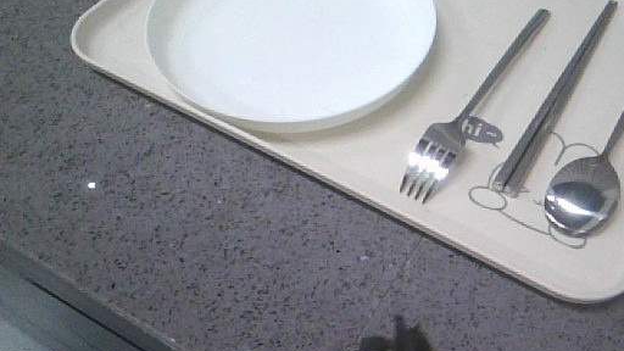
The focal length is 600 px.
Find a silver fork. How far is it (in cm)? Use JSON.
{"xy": [443, 141], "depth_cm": 33.8}
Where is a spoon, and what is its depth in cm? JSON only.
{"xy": [583, 193], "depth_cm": 32.7}
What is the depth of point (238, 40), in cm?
39.9
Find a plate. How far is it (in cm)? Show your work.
Location: (283, 35)
Endpoints: (146, 35), (433, 35)
Size in pixels = 433 - 146 = 287 px
Actual size ≈ 18.1 cm
Depth = focal length × actual size / size in pixels = 600 × 18.1 / 287 = 37.8 cm
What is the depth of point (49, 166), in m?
0.347
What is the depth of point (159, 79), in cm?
38.0
